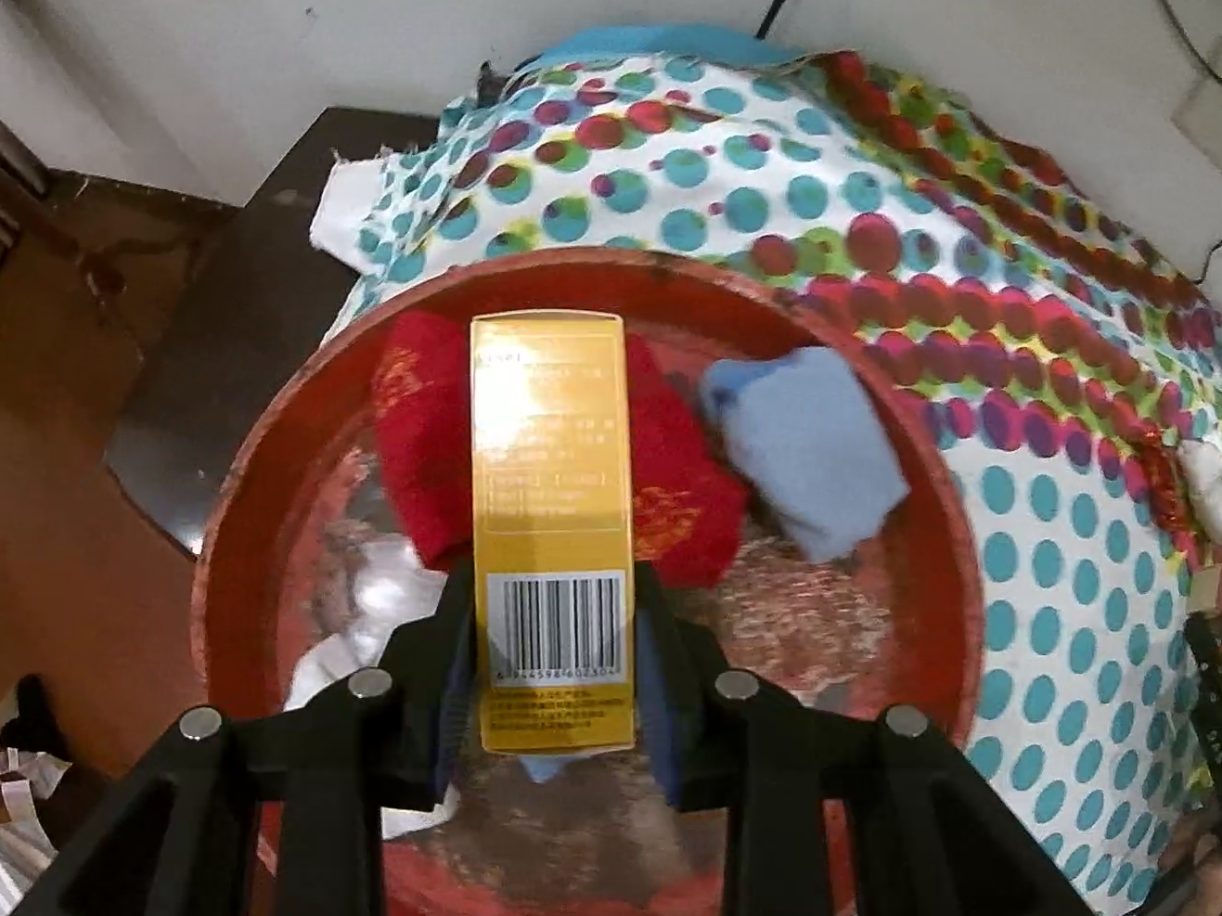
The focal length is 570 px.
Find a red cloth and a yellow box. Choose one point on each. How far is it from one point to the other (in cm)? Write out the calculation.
Red cloth: pixel (687, 500), depth ≈ 19.0 cm
Yellow box: pixel (552, 462), depth ≈ 11.0 cm
Offset in the image plane ≈ 5.0 cm
Depth offset = 19.0 − 11.0 = 8.0 cm
Total distance = √(offset in the image plane² + depth offset²) = √(5.0² + 8.0²) = 9.4 cm
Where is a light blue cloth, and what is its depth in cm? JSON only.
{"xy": [800, 424], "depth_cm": 19.4}
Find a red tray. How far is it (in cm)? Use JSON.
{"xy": [572, 881], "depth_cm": 18.3}
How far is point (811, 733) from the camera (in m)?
0.062
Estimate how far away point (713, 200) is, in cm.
26.8
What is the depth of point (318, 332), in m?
0.462
